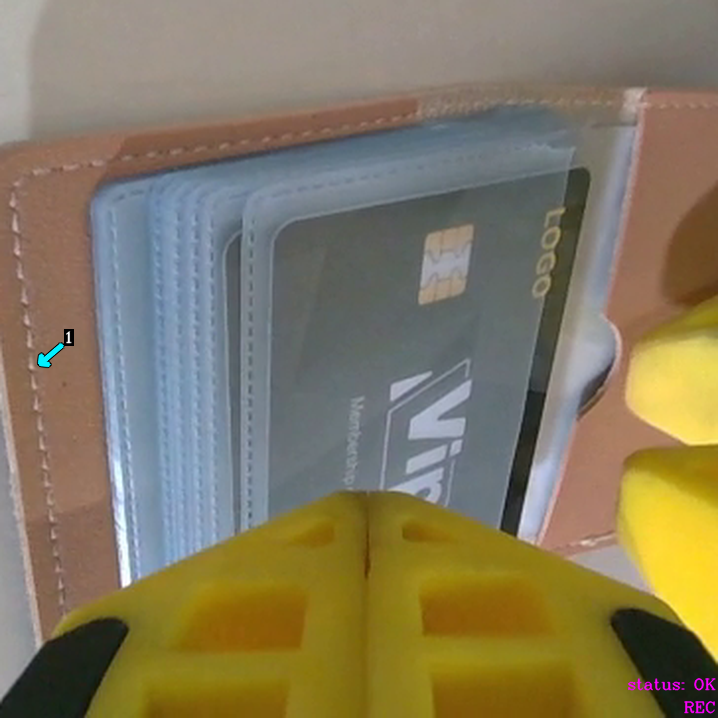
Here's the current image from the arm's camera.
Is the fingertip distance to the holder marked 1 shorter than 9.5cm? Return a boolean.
true
